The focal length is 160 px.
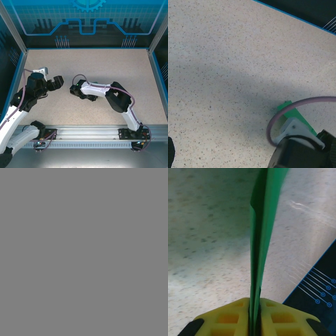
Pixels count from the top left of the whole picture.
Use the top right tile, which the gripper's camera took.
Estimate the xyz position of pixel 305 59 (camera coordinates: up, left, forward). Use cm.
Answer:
(8.8, -19.1, 58.6)

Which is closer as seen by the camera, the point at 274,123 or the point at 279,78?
the point at 274,123

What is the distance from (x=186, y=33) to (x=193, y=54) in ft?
0.19

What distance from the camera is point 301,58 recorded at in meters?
0.58

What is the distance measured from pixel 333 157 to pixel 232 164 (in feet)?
0.94

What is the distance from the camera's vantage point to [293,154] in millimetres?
190

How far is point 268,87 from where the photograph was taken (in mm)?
457

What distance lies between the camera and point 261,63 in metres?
0.48

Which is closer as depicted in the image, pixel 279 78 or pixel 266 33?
pixel 279 78

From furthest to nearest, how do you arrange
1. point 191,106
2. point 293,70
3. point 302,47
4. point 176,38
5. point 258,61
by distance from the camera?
point 302,47, point 293,70, point 258,61, point 176,38, point 191,106

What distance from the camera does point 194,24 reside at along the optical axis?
429mm

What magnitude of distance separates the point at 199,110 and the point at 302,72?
35.7 cm

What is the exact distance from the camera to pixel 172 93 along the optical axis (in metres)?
0.34

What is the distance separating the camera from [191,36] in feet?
1.34

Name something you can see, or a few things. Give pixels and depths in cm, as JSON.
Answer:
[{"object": "paper", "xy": [293, 113], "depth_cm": 44.1}]

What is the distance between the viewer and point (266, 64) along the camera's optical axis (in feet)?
1.60

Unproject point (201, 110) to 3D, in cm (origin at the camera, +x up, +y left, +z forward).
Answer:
(-5.7, 10.7, 34.9)

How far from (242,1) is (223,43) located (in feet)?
0.68
